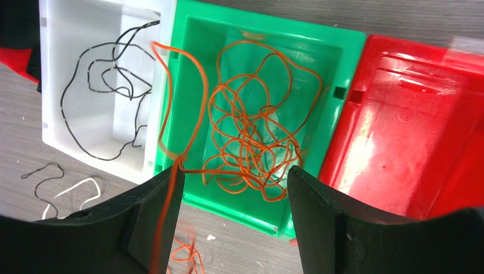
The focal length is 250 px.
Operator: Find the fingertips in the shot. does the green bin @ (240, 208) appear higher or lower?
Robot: Lower
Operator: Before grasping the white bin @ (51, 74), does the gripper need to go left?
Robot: Yes
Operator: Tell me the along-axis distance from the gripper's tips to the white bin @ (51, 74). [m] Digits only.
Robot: 0.099
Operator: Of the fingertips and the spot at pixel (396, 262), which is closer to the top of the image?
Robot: The fingertips
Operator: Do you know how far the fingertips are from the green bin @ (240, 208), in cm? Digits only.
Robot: 9.1
